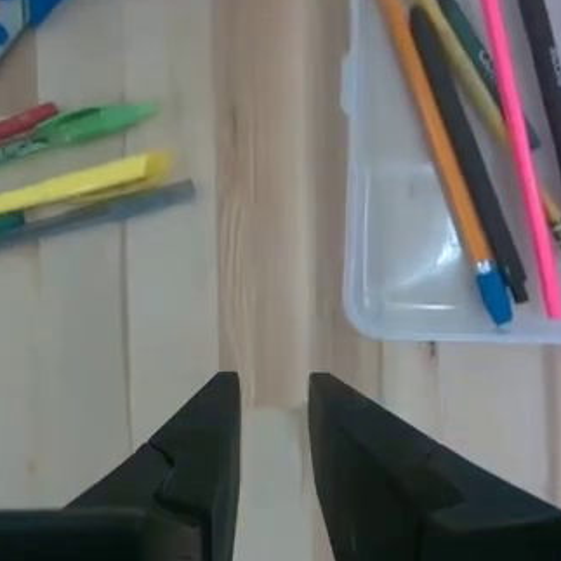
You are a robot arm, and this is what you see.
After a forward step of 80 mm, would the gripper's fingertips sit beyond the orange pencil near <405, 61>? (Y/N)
N
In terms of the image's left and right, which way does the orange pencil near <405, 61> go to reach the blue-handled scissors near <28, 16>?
left
